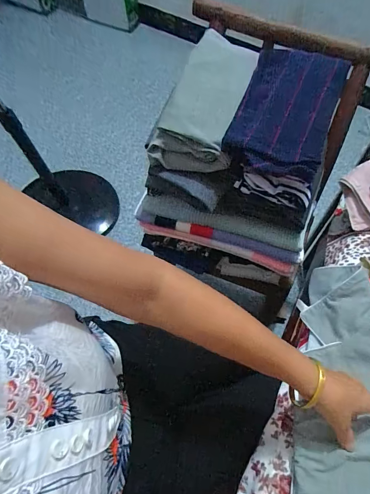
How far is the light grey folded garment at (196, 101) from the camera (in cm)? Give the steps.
Edge pixels: (216, 31), (178, 171)
Real span ≈ 24.7 cm
Apparent span = sqrt((216 - 178)^2 + (171 - 31)^2) = 145 px
Focal length ≈ 300 px
Distance from the camera = focal length * real span / apparent span = 300 * 24.7 / 145 = 51.1 cm
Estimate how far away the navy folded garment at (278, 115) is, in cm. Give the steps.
Edge pixels: (302, 51), (263, 173)
Real span ≈ 21.4 cm
Apparent span = sqrt((302 - 263)^2 + (173 - 51)^2) = 128 px
Distance from the camera = focal length * real span / apparent span = 300 * 21.4 / 128 = 50.2 cm
